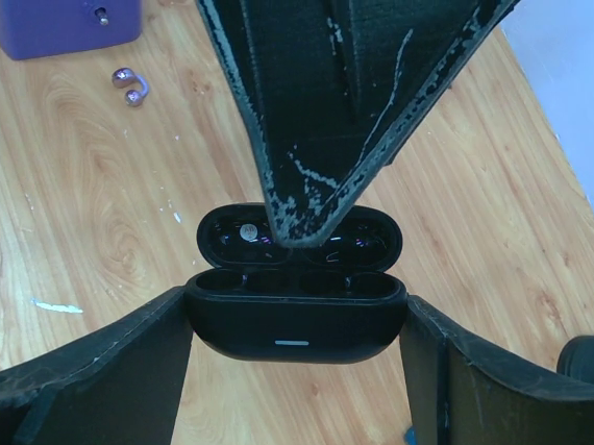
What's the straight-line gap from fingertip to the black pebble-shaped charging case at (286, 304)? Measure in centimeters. 2.3 centimeters
